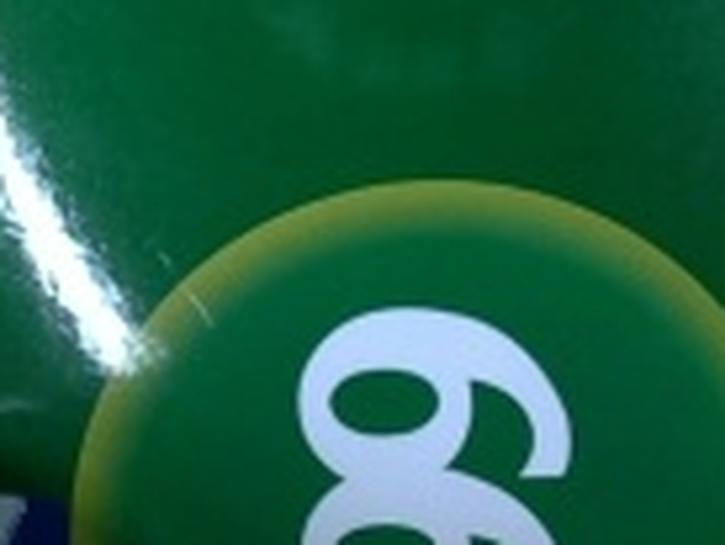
lens-to-pixel (66, 383) distance: 3.0in
viewer distance to pixel (251, 145): 3.0in
pixel (531, 2) depth value: 2.9in
pixel (283, 161) camera depth: 3.0in
estimated depth of pixel (336, 29): 2.9in
depth to pixel (362, 92): 2.9in
